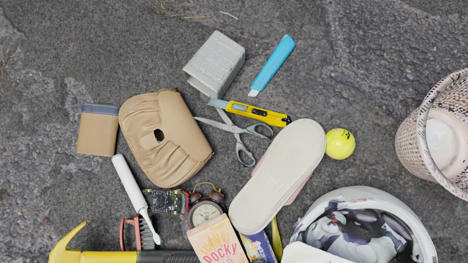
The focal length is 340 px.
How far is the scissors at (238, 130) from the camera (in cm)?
71.0
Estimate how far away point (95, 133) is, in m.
0.720
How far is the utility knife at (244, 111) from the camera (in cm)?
70.5
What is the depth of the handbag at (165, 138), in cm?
69.2
